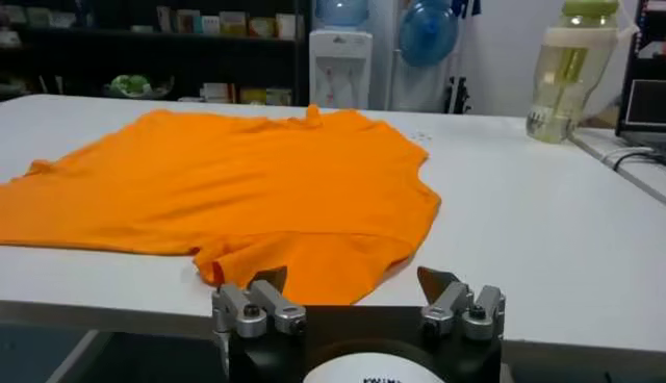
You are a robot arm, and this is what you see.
what depth is the surface at (553, 252) at
Answer in cm. Round it. Tell me briefly.
Roughly 35 centimetres.
How far does the surface at (648, 110) lie from the point of view of this shot? Answer in cm. Round it. Tell me briefly.
Close to 63 centimetres.
For the surface at (504, 261) and the surface at (341, 123), whose distance to the camera is larger? Answer in a sentence.
The surface at (341, 123) sits farther back.
The surface at (595, 50) is how far from the camera? Answer in cm. Round it. Answer in a sentence.
It's about 54 centimetres away.
Which one is deeper in the image, the surface at (4, 277) or the surface at (382, 29)? Answer in a sentence.
That would be the surface at (382, 29).
